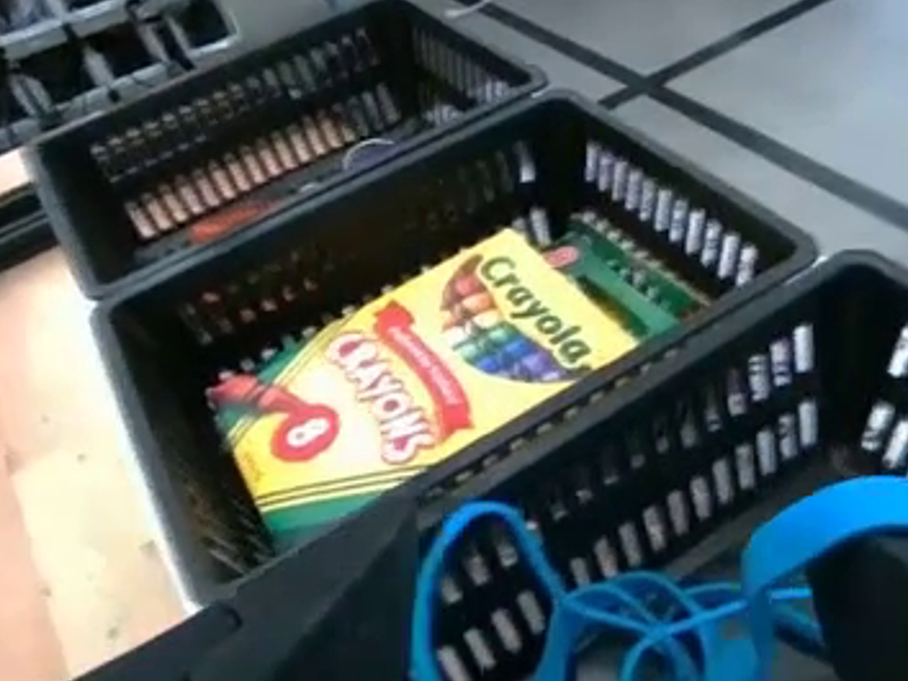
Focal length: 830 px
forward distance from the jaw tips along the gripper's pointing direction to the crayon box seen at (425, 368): 4.2 inches
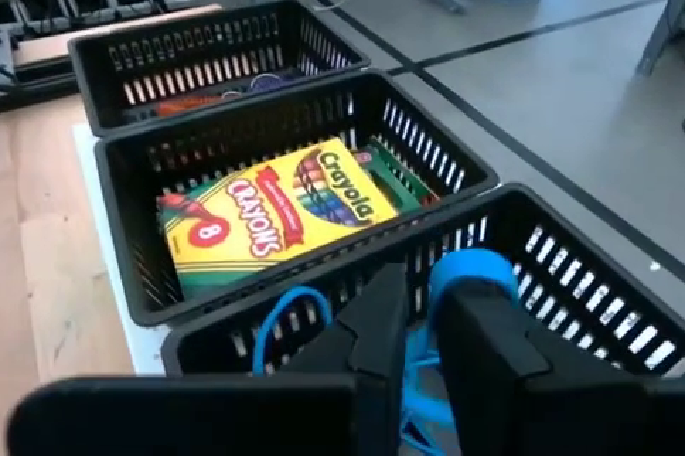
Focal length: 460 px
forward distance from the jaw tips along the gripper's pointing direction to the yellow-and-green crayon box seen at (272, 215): 3.9 inches
